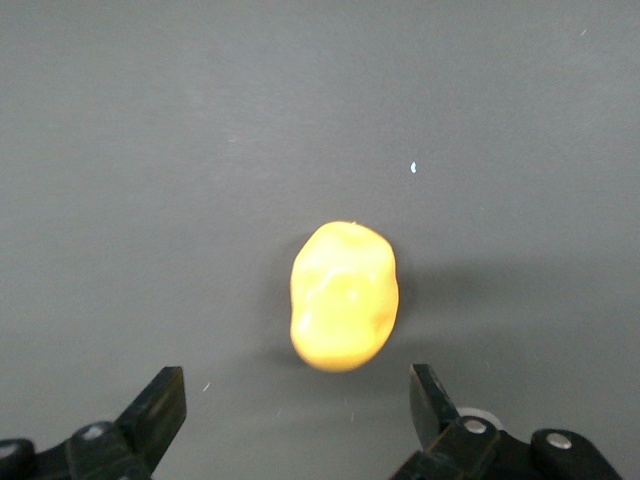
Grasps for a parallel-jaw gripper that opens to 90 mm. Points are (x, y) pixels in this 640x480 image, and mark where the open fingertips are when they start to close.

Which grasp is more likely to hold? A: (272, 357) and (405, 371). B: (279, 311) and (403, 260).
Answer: B

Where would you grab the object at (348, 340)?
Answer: [[277, 293], [410, 292]]

